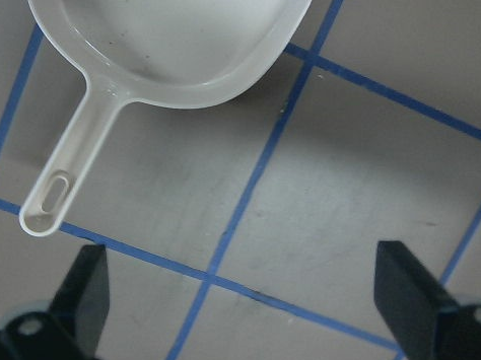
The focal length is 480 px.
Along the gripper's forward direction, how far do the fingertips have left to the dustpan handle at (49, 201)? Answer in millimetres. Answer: Roughly 213 millimetres.
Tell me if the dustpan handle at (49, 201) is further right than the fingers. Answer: no
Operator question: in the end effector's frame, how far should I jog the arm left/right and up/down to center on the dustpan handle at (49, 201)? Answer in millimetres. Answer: 143 millimetres left, 59 millimetres down.
